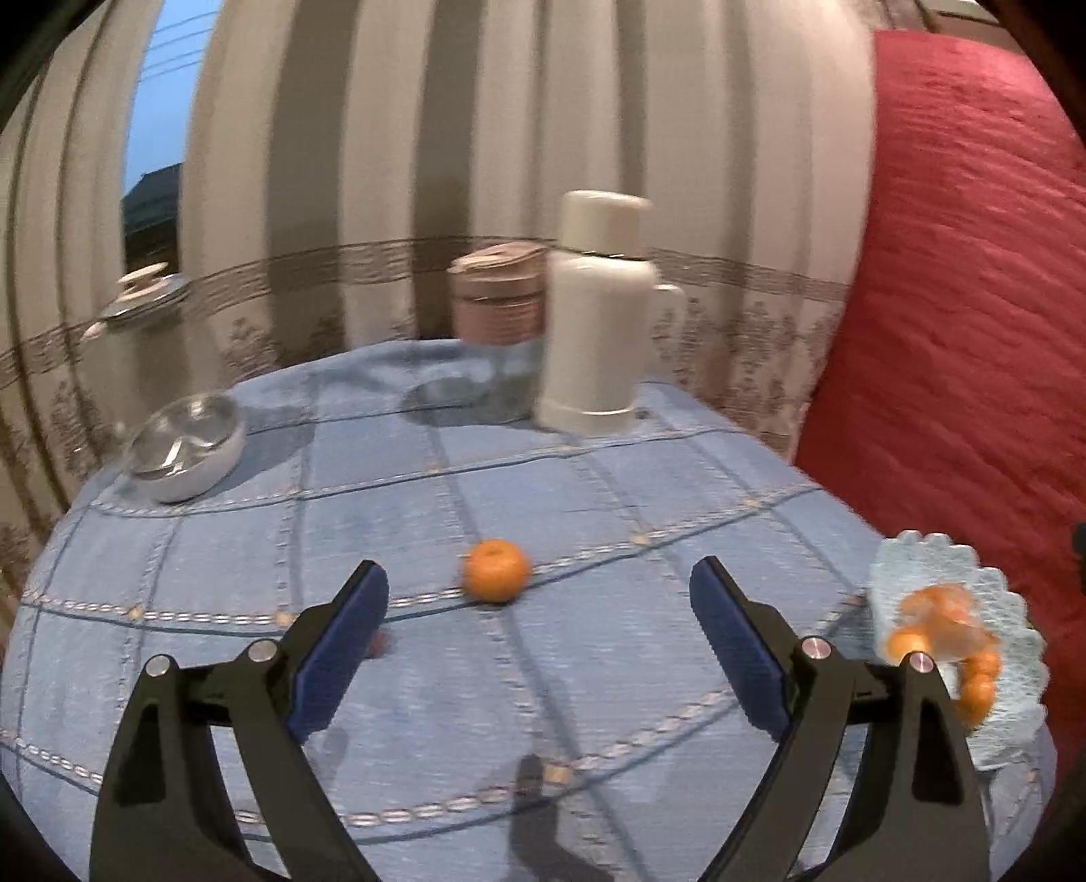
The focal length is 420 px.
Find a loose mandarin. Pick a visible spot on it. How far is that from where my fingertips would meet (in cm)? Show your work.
Where the fingertips would meet: at (536, 556), depth ≈ 13.1 cm
Loose mandarin: at (496, 570), depth ≈ 23.7 cm
Ahead = object depth − fingertip depth = 23.7 − 13.1 = 10.6 cm
Right of the fingertips ≈ -2.4 cm
Down from the fingertips ≈ 3.7 cm
Total distance = √(ahead² + right² + down²) = √(10.6² + (-2.4)² + 3.7²) = 11.5 cm
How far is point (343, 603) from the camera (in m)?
0.09
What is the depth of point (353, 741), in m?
0.16
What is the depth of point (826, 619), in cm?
23.1
